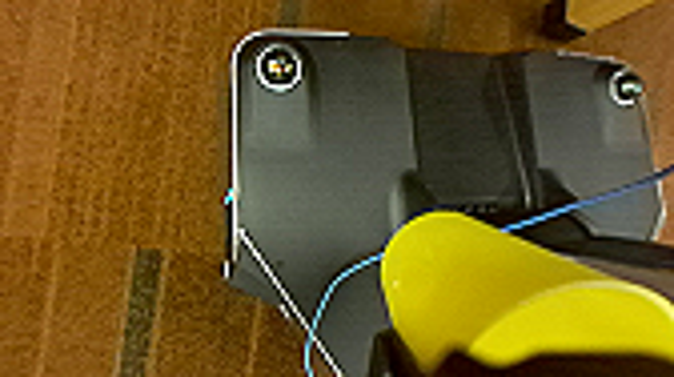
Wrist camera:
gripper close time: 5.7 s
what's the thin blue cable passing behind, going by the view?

The yellow curved part

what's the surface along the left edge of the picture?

It's a brown floor with a darker strip on it.

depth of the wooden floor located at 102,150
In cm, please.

It's roughly 63.3 cm from the lens.

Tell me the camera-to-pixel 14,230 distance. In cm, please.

About 60.1 cm from the camera.

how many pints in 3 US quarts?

6 US pints

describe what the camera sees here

A dark grey panel-like device with round fittings at its top corners sits above a brown floor, with a yellow curved part and a thin blue cable in front of it.

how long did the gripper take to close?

The gripper took 5.7 s to close.

